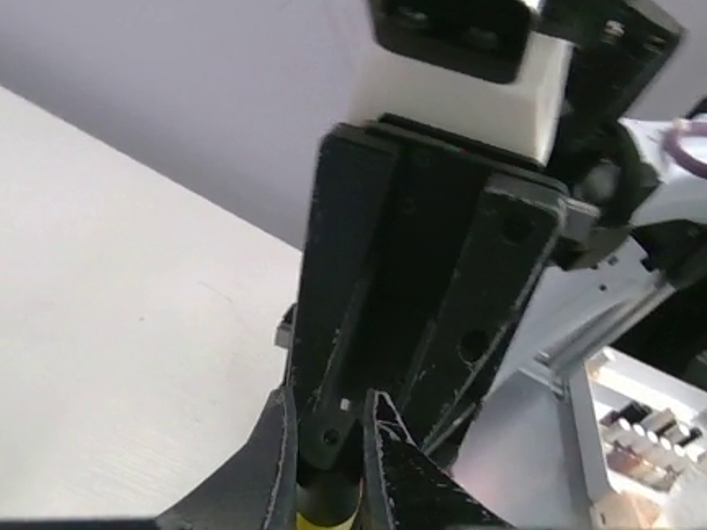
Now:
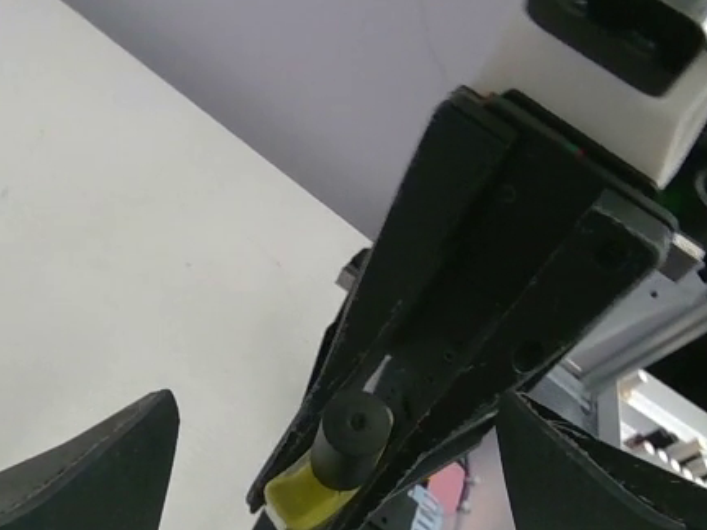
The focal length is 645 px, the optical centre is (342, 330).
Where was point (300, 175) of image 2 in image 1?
[243, 208]
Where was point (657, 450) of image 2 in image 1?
[632, 425]
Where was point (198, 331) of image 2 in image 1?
[161, 384]
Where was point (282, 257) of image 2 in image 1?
[235, 294]
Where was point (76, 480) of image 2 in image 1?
on the gripper
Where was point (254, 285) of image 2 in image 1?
[211, 327]
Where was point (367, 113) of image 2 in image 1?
[298, 138]
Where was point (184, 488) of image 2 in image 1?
out of view
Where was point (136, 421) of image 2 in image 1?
on the gripper
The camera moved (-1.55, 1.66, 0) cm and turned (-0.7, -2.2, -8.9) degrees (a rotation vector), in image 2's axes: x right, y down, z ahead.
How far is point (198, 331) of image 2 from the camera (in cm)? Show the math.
In image 1: (161, 384)
Lens distortion: small
With the camera's turn undone = (161, 384) rotated by (0.7, 2.2, 8.9) degrees = (182, 349)
Shift in y = 349 − 331 = 18 px
Pixels from centre = 349 − 330 = 19 px
Depth = (focal length × move down − pixels from centre × move ahead) / shift = (645 × 1.66 − 19 × 0) / 18 = (1070.7 − 0) / 18 = 1070.7 / 18 = 59.5 cm
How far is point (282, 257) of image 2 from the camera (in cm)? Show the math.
In image 1: (235, 294)
Lens distortion: small
With the camera's turn undone = (235, 294) rotated by (0.7, 2.2, 8.9) degrees = (268, 272)
Shift in y = 272 − 257 = 15 px
Pixels from centre = 272 − 330 = -58 px
Depth = (focal length × move down − pixels from centre × move ahead) / shift = (645 × 1.66 − (-58) × 0) / 15 = (1070.7 − 0) / 15 = 1070.7 / 15 = 71.4 cm
